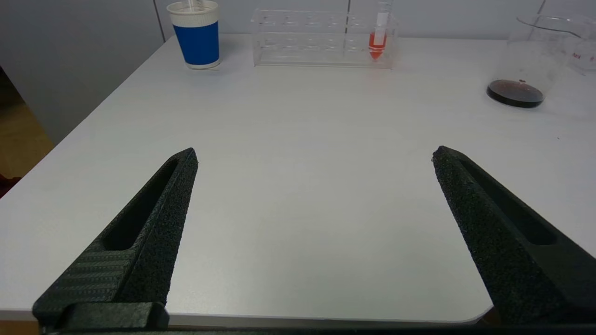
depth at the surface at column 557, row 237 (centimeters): 7.6
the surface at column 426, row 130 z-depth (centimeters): 37.6
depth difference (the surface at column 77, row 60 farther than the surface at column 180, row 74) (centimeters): 24.7
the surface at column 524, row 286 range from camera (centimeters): 7.3
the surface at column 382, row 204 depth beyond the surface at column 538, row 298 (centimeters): 21.5
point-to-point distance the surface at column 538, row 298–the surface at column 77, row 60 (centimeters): 94.8
